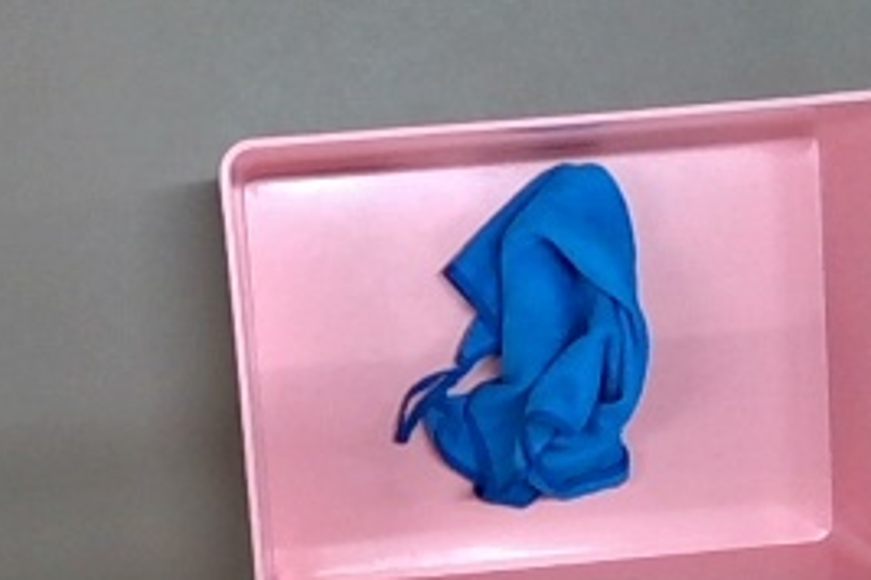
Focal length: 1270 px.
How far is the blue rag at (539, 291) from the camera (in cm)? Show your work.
Real size ~ 17.2 cm
Edge pixels: (502, 504), (562, 167)
Size in pixels = sqrt((562 - 502)**2 + (504 - 167)**2) = 342 px
Depth = focal length * real size / size in pixels = 1270 * 17.2 / 342 = 63.9 cm
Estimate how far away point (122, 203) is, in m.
0.643
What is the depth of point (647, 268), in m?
0.651
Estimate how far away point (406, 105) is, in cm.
64.0
